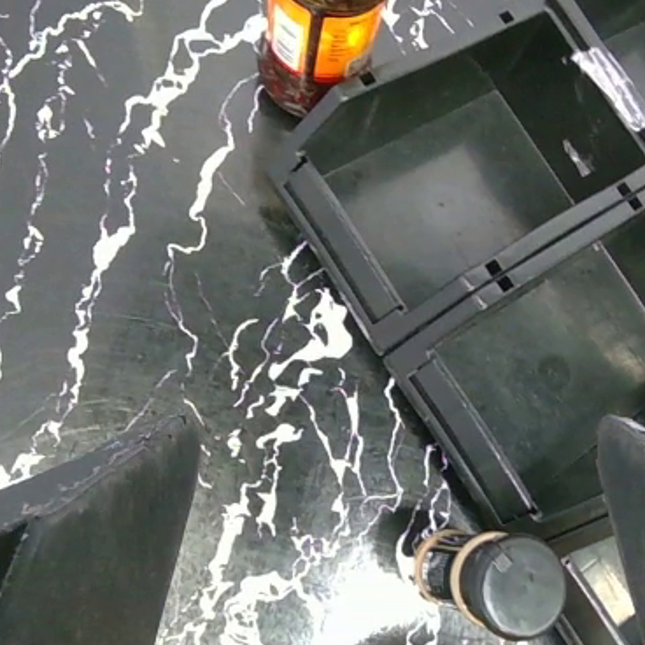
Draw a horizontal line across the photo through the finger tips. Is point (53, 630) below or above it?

below

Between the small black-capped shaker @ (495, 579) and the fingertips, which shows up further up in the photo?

the fingertips

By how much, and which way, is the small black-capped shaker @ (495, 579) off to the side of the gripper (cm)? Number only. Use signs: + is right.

3.5

